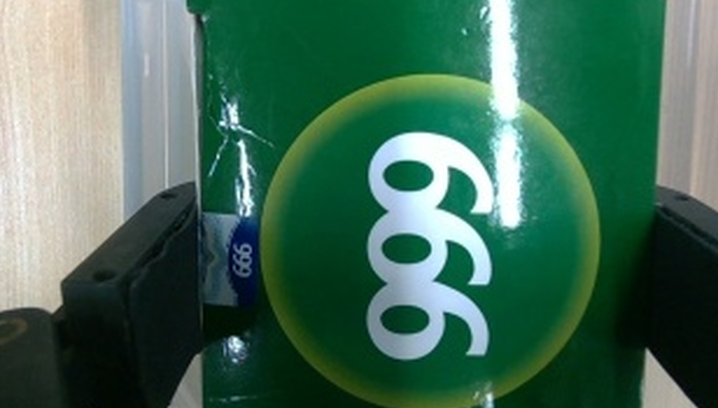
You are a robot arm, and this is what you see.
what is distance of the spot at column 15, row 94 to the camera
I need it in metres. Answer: It's 0.179 metres away.
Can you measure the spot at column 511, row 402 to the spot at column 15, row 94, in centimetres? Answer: Looks like 18.9 centimetres.
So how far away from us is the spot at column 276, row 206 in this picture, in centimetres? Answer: 7.9 centimetres, roughly.
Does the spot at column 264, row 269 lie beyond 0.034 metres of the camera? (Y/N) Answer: Y.
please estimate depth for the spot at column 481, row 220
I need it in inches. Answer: Maybe 3.1 inches.
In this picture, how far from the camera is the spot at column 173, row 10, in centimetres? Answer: 17.9 centimetres or so.
